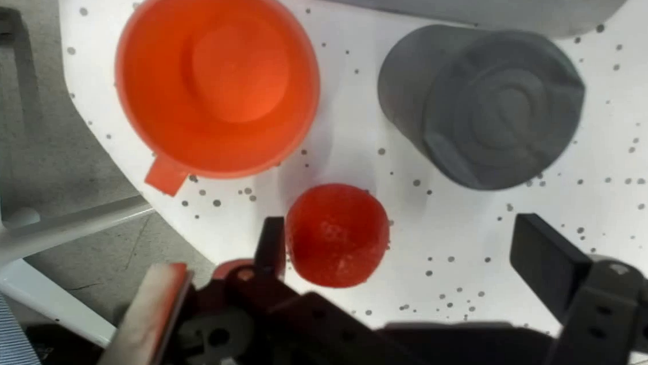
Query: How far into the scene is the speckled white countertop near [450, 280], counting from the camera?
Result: approximately 0.208 m
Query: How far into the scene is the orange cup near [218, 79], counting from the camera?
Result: approximately 0.158 m
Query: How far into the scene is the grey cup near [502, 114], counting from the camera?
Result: approximately 0.110 m
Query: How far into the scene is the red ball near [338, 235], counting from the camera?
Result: approximately 0.150 m
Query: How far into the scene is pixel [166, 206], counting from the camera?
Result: approximately 0.183 m
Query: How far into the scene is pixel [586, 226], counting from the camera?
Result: approximately 0.198 m
